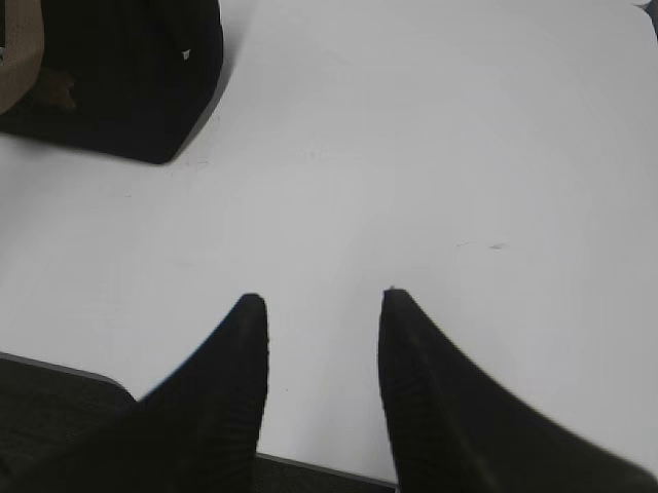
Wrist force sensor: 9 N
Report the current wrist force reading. The wrist force sensor reads 9 N.
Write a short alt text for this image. Two black gripper fingers reach over a mostly bare white surface, with a dark object in the top left corner.
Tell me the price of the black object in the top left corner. Can't tell its price from the photo.
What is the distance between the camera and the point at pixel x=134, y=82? 36.3 centimeters
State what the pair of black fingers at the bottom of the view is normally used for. They are normally used to grip and pick up objects.
